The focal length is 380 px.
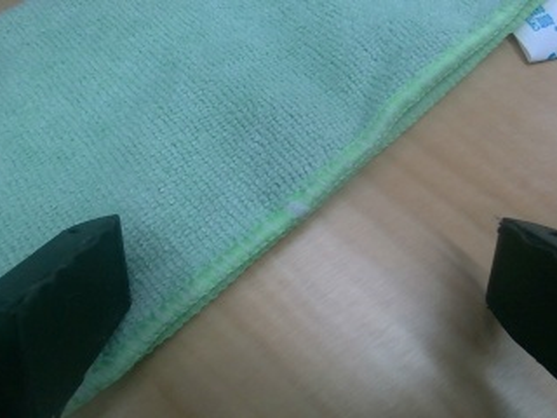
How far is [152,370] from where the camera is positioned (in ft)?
0.293

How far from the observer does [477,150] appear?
118 mm

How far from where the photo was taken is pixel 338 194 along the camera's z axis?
11.1 centimetres

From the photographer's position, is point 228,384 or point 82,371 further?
point 228,384

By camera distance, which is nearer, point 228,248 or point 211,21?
point 228,248

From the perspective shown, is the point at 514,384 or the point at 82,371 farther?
the point at 514,384

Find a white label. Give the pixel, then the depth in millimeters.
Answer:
(545, 26), 135 millimeters

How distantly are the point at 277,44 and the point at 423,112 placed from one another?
0.051 meters

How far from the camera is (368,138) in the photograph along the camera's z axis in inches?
4.04

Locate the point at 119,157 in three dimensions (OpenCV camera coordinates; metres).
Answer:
(-0.042, -0.014, 0.099)

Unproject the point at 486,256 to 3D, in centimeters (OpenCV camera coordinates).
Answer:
(5.7, 1.3, 10.4)

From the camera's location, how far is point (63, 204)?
0.095m

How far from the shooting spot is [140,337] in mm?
83

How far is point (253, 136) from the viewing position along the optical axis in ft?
0.331

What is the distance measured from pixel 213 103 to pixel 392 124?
0.051m

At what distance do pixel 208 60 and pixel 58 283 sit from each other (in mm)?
76

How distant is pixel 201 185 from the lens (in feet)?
0.315

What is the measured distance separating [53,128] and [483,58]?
0.455ft
